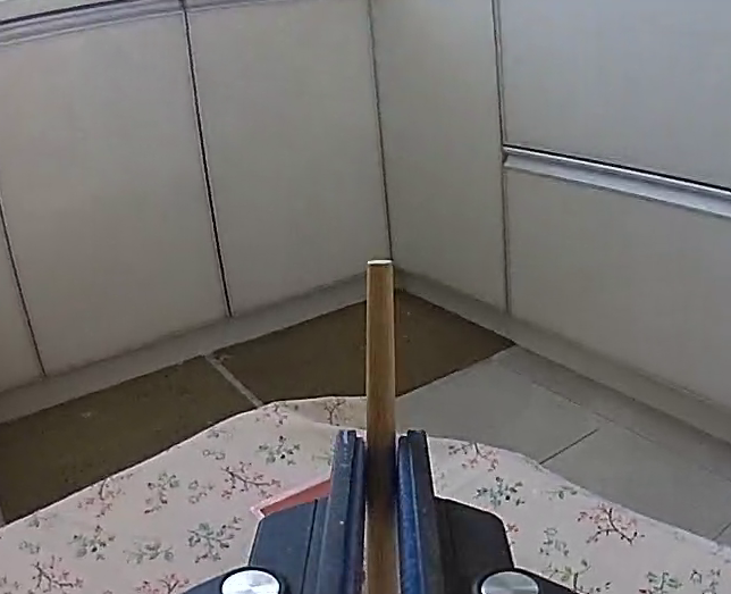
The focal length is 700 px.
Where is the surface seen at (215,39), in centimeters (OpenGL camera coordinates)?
(-28.6, 48.4, -123.9)

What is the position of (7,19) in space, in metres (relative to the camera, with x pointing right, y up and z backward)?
(-0.616, 0.468, -1.018)

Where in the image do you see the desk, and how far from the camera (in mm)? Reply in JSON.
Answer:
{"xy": [114, 560], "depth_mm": 529}

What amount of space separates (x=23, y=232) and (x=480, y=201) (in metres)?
0.841

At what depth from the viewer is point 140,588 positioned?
502 mm

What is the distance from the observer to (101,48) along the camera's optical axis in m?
1.128

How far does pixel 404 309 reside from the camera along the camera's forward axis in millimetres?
1580

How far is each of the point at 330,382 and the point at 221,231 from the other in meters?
0.368

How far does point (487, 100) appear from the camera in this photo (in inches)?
46.48

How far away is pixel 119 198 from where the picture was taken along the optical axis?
1232 millimetres

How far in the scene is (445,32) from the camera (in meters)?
1.214

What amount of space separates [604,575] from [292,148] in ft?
3.621

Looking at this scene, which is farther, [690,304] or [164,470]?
[690,304]

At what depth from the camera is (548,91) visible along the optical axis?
105.3cm

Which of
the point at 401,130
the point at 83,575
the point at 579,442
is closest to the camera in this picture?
the point at 83,575

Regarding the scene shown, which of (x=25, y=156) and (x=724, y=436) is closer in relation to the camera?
(x=724, y=436)

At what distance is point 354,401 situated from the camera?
817mm

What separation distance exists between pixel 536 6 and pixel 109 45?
0.735m
